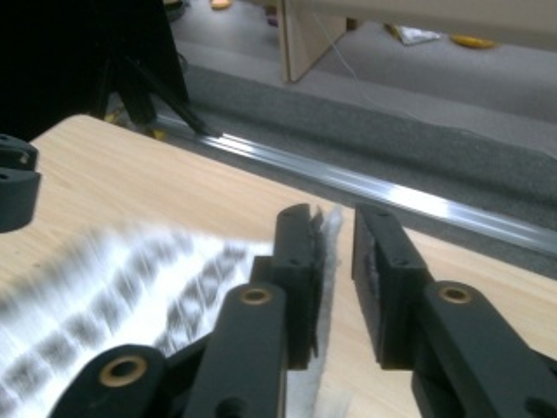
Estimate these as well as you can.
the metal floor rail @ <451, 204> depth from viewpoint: 113.9cm.
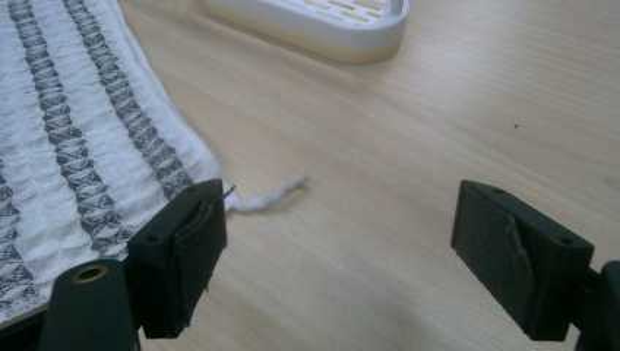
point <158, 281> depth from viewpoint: 6.5cm.
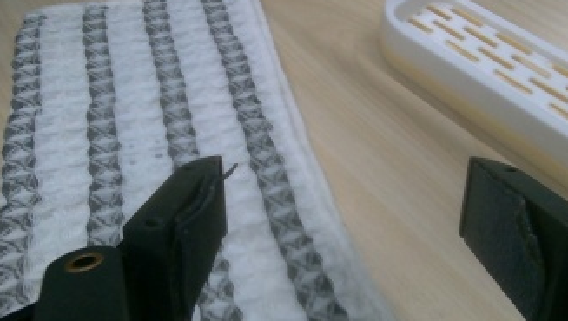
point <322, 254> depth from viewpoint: 15.3cm.
